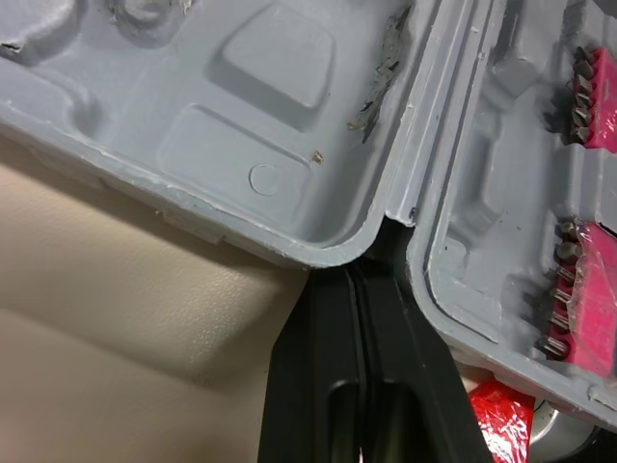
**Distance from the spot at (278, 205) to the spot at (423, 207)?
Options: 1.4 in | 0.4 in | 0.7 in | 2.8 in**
1.4 in

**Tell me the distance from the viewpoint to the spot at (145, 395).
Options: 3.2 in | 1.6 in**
3.2 in

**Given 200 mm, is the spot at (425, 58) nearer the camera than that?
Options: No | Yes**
Yes

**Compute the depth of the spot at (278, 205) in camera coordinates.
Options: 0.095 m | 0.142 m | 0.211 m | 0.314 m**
0.095 m

